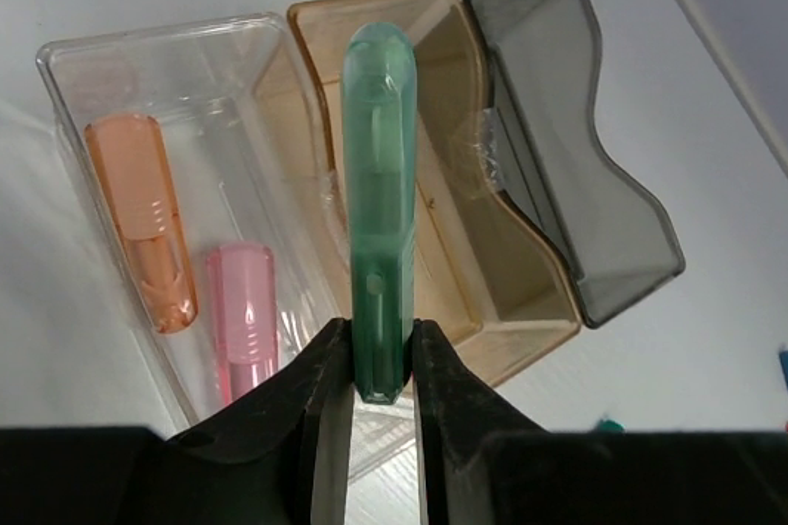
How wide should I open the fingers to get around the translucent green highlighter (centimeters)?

Just about 1.3 cm.

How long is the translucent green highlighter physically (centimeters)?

around 7.7 cm

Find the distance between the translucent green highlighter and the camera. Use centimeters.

Looks like 10.2 cm.

